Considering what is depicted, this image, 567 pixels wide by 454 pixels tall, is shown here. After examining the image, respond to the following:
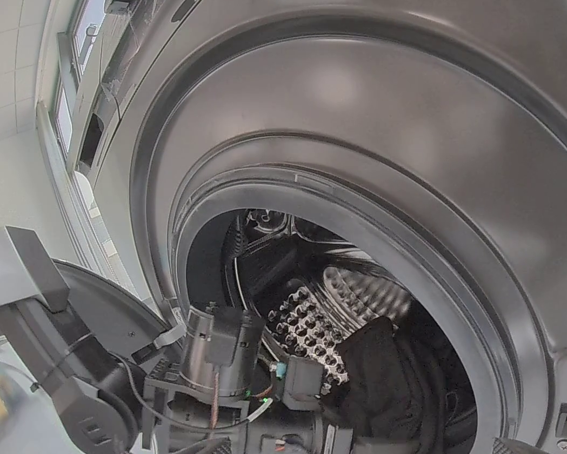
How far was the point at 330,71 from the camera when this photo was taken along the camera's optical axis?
0.106 meters

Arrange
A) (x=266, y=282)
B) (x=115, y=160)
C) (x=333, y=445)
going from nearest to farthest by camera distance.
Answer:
(x=333, y=445) → (x=115, y=160) → (x=266, y=282)

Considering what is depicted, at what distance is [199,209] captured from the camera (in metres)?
0.202

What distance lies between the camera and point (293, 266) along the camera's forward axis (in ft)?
1.819

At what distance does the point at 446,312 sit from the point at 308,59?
0.120 m

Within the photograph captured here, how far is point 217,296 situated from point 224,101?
0.218 metres

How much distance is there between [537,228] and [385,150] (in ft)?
0.202

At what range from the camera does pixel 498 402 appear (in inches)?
3.61

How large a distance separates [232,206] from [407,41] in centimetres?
12.6

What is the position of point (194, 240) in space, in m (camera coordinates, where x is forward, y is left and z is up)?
(0.227, 0.071, -0.009)

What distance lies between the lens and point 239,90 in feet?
0.462

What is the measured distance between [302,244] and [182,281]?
0.311 m

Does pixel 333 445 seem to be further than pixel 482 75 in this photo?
Yes

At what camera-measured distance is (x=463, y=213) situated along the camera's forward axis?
0.294ft

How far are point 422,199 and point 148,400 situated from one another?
0.221 metres

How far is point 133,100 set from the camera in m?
0.205

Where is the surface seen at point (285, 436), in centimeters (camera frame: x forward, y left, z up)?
(16.8, 0.6, -14.8)

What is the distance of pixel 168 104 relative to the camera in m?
0.182

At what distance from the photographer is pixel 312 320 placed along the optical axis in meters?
0.529

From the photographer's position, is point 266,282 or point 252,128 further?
point 266,282

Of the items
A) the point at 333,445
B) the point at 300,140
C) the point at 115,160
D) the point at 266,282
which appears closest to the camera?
the point at 300,140

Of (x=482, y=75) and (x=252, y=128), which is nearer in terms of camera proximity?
(x=482, y=75)

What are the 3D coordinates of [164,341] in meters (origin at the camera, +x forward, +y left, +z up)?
(0.312, 0.146, -0.127)
